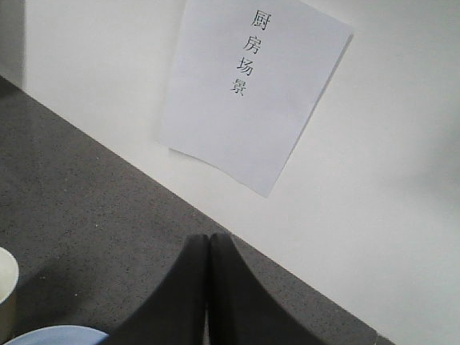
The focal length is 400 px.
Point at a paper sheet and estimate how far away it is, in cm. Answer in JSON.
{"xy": [251, 90], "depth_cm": 56.2}
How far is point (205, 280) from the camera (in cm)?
9.1
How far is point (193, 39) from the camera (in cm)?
56.0
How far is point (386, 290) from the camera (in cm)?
59.0
